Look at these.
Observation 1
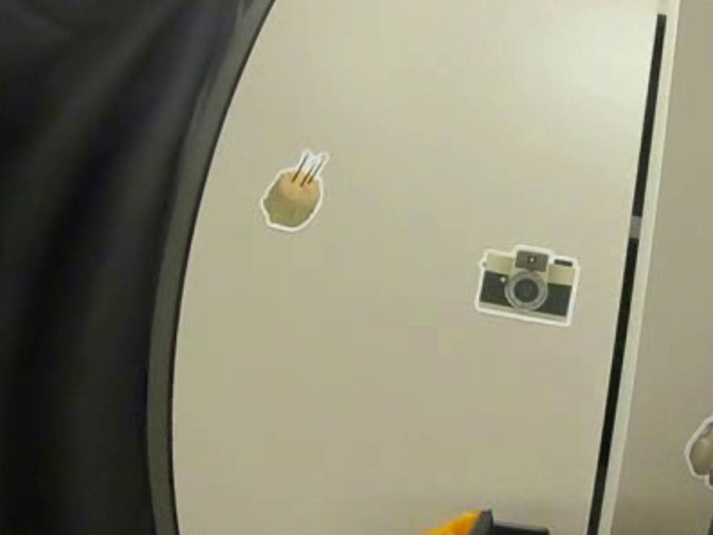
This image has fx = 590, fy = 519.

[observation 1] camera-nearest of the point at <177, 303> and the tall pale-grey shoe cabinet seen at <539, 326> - The tall pale-grey shoe cabinet seen at <539, 326>
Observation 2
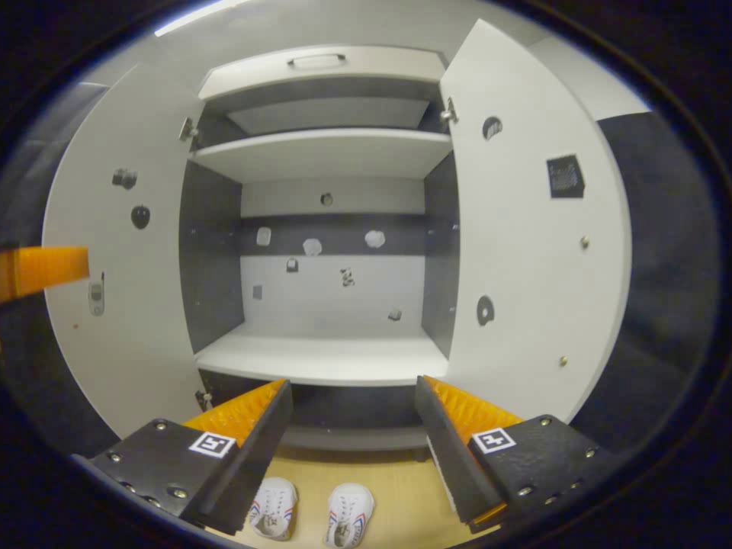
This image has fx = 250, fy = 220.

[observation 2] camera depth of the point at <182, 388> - 29.5cm
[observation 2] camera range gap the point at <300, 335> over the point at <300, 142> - 24.1cm
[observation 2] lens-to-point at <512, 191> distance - 19.2cm
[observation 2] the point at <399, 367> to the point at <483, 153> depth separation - 19.4cm
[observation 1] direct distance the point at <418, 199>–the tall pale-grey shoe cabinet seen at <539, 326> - 7.3cm
